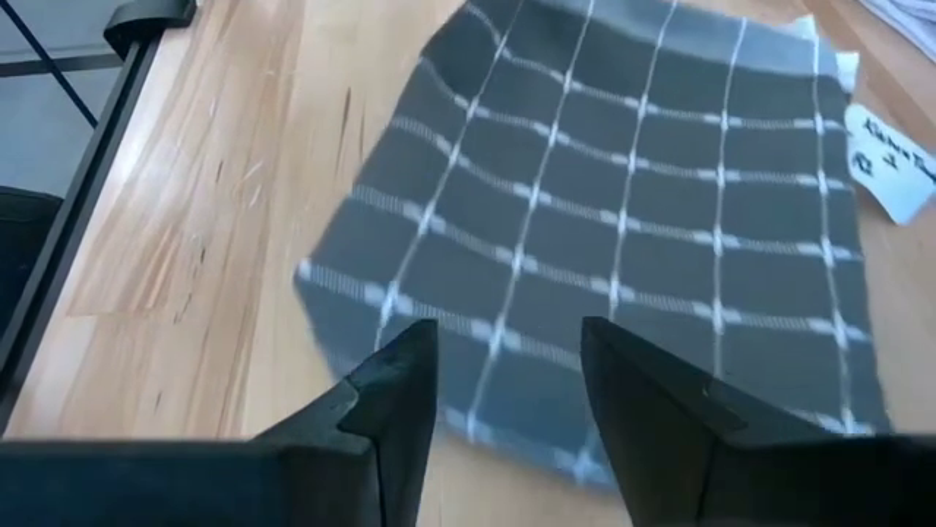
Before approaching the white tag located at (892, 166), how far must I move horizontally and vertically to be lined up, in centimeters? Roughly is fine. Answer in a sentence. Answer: To center the white tag located at (892, 166) on the tool axis, the gripper moves 18 cm right and 2 cm up.
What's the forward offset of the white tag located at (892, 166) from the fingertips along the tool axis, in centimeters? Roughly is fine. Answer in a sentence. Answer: Measured along the approach axis, the fingertips are short of the white tag located at (892, 166) by 12 cm.
